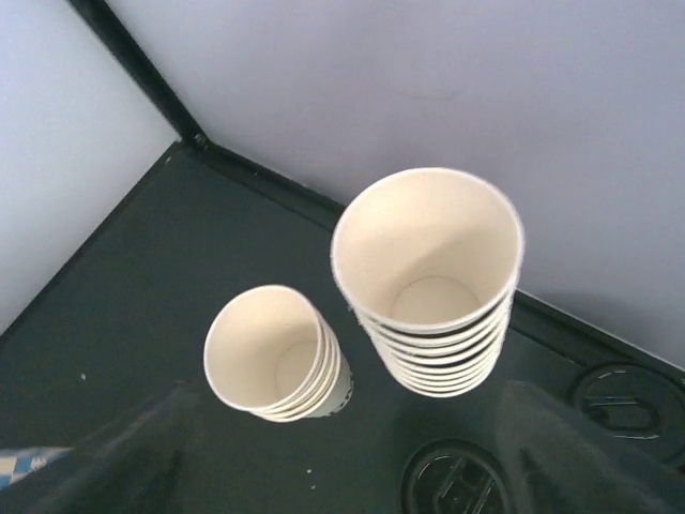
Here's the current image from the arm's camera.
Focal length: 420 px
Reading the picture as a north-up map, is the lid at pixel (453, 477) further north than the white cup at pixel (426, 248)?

no

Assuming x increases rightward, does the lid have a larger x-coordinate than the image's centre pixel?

yes

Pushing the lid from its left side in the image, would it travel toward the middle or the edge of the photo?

the edge

